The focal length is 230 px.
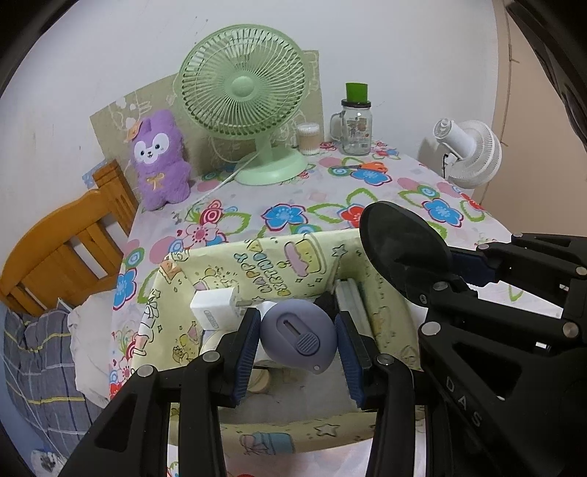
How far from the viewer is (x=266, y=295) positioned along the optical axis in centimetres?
22.8

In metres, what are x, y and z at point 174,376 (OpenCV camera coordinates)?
(-0.046, 0.045, 0.067)

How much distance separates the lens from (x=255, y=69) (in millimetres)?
247

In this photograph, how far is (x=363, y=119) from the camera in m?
0.441

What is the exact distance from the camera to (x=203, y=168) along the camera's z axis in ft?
1.706

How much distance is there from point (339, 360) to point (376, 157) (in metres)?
0.484

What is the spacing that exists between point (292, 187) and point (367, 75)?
458 mm

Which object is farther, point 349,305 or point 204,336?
point 204,336

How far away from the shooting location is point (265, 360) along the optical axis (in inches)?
6.74

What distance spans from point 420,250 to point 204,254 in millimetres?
166

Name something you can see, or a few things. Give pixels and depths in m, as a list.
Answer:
- open yellow printed fabric box (256, 267): 0.201 m

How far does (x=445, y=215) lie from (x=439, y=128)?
491 millimetres

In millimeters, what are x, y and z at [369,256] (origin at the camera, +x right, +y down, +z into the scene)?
(49, 0, 146)

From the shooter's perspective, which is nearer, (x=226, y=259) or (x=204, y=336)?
(x=226, y=259)

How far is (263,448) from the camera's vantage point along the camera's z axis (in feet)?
0.273

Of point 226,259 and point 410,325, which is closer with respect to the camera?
point 410,325

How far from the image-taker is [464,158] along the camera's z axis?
58.8 centimetres

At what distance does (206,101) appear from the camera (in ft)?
0.901
